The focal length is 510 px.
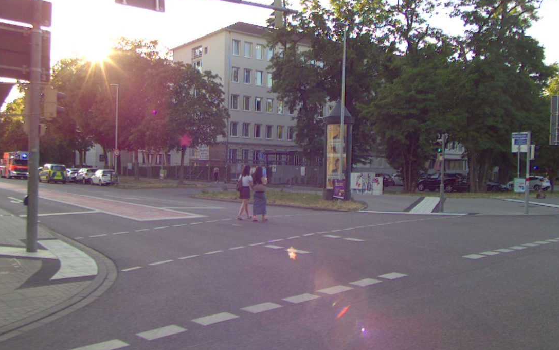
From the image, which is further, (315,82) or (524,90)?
(315,82)

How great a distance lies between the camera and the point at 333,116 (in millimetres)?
27965

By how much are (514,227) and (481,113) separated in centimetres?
2697

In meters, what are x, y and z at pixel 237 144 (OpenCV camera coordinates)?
(-5.27, -3.62, 62.10)

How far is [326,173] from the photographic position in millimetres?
28498

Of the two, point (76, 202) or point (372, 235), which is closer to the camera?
point (372, 235)

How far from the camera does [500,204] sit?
89.6 feet

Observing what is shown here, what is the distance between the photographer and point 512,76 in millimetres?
38005

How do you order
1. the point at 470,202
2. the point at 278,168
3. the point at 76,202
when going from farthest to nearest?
the point at 278,168
the point at 470,202
the point at 76,202

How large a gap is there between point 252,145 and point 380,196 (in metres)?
33.8

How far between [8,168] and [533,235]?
197 feet

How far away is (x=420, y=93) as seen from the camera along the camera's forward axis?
127ft

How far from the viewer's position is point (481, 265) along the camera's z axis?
28.7 feet

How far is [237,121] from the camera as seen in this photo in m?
62.2

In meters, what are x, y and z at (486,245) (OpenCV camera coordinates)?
(4.25, 1.41, 11.29)

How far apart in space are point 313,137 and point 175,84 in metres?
14.9

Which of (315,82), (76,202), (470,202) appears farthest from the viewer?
(315,82)

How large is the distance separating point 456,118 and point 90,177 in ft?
105

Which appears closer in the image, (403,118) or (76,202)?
(76,202)

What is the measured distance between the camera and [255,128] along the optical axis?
209 ft

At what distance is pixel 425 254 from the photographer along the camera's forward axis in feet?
32.1

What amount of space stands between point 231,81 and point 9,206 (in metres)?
44.1

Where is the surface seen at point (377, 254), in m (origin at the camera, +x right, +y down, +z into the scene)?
(1.75, 1.38, 9.65)
